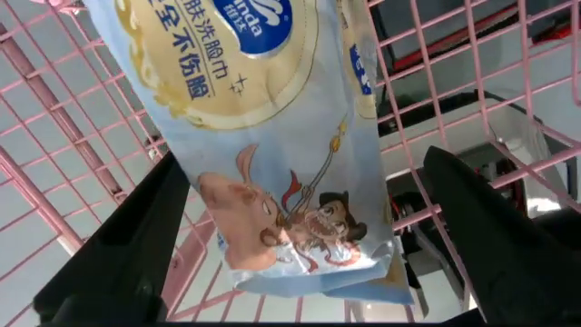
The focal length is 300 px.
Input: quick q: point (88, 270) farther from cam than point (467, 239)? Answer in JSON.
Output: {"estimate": false}
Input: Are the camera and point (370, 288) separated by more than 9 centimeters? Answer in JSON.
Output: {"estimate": true}
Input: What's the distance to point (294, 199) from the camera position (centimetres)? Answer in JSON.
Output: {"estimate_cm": 9.9}
